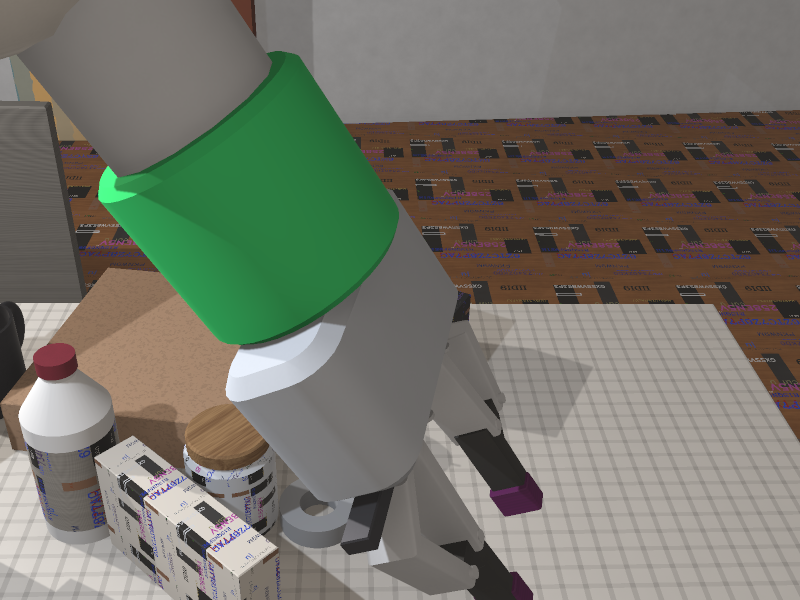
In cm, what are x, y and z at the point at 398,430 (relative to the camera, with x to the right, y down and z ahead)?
(0.0, 3.9, 26.6)

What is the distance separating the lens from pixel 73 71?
0.226 metres

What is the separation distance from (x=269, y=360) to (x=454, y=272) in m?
2.122

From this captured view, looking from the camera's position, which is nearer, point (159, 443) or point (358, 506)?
point (358, 506)

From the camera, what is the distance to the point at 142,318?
908mm

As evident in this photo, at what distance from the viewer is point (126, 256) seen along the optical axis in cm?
238.8

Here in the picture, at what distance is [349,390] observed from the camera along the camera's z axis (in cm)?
25.3

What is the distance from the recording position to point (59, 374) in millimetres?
661

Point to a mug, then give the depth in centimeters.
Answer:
(10, 347), 83.8 centimeters

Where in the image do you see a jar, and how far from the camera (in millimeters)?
(233, 465), 682 millimeters

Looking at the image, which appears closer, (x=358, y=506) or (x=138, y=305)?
(x=358, y=506)

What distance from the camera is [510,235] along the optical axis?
2553 mm

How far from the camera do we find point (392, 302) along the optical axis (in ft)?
0.939

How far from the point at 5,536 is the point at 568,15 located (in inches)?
112.36

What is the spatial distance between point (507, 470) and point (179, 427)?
1.578 feet

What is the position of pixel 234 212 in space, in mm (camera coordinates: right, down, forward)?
(-44, -23, 238)

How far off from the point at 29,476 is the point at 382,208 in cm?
64.4

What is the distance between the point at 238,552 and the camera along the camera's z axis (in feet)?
1.982

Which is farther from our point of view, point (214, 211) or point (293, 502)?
point (293, 502)
